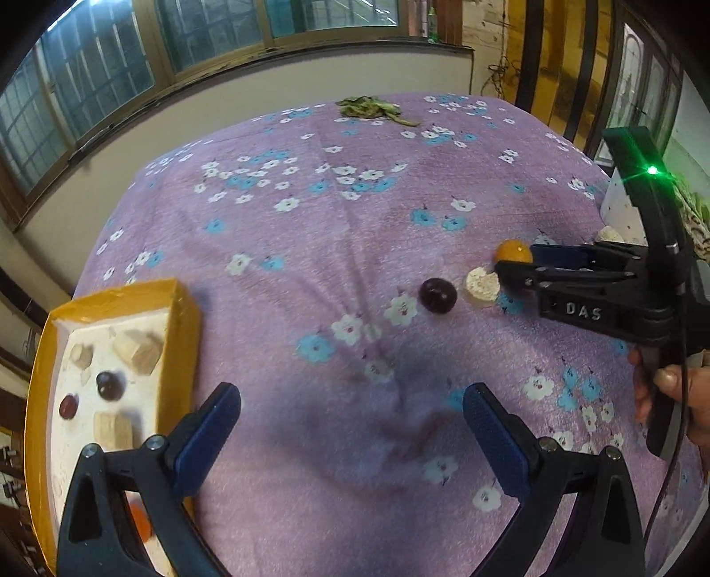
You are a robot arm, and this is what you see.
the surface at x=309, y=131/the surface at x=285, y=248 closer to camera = surface at x=285, y=248
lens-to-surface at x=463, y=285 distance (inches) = 7.6
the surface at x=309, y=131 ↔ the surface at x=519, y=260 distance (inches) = 14.5
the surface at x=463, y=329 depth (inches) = 7.0
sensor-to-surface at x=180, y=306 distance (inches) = 6.7
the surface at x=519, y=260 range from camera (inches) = 6.9
